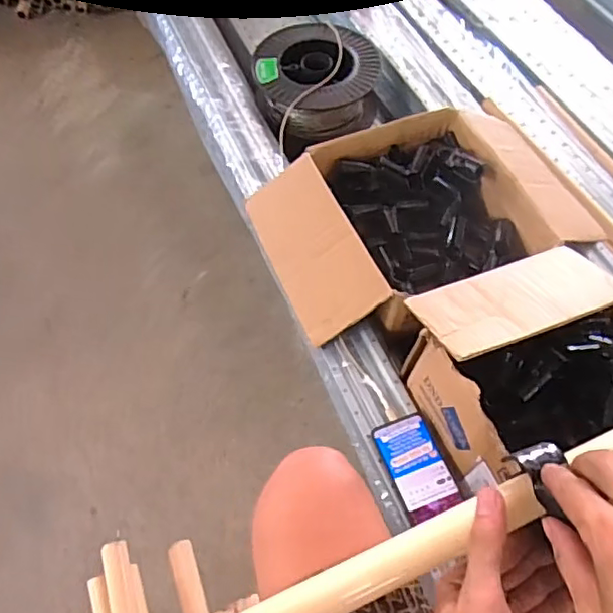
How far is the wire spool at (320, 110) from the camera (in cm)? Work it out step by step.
Opposite edges: (294, 24), (294, 158)
Actual span ≈ 26.4 cm
Span in pixels = 158 - 24 = 134 px
Focal length ≈ 600 px
Distance = focal length * actual span / span in pixels = 600 * 26.4 / 134 = 118.2 cm
